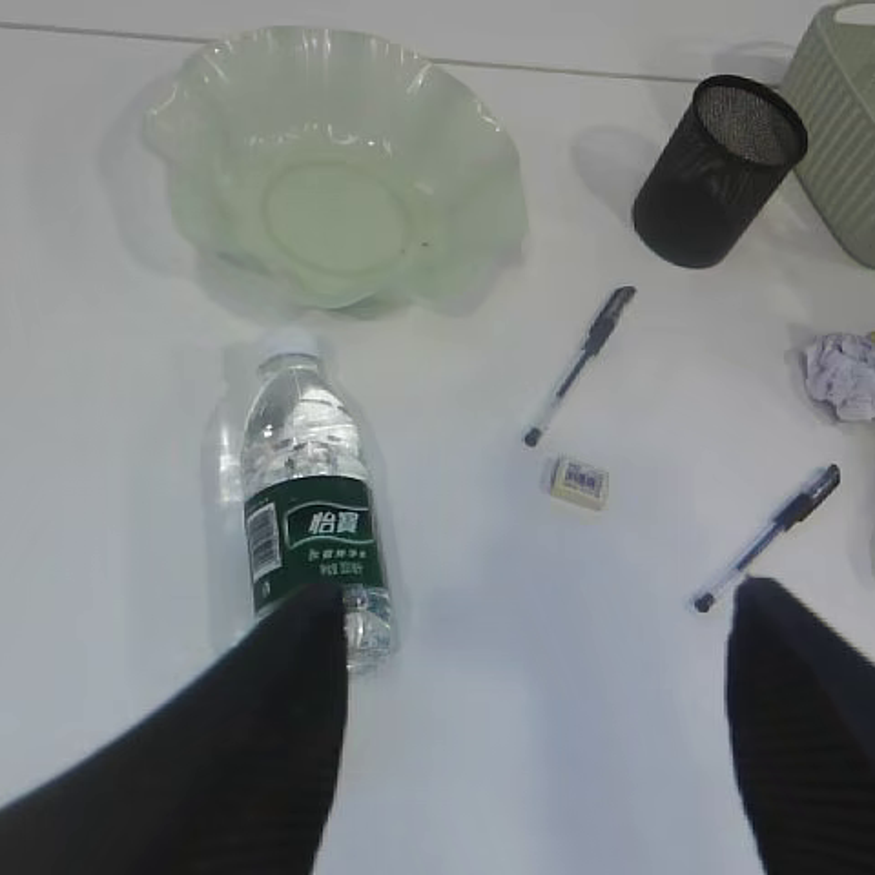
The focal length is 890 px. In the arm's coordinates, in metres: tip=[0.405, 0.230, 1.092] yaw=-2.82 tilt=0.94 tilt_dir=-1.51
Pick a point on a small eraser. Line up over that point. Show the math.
Small eraser: pixel (580, 483)
Spot straight below the gripper: (276, 844)
Offset right in the image ≈ 0.140 m
Offset up in the image ≈ 0.187 m
Image right, in the arm's axes = (cos(yaw), sin(yaw)) = (cos(-2.82), sin(-2.82)) = (-0.949, -0.316)
Image up, in the arm's axes = (-sin(yaw), cos(yaw)) = (0.316, -0.949)
Move = offset right · image right + offset up · image up = 0.140 · (-0.949, -0.316) + 0.187 · (0.316, -0.949) = (-0.074, -0.222) m
Goal = tip + move = (0.405, 0.230) + (-0.074, -0.222) = (0.331, 0.008) m
Length of the move = √((-0.074)² + (-0.222)²) = 0.234 m
Lined up to begin with (within 0.02 m)? 0.234 ≥ 0.02, so no
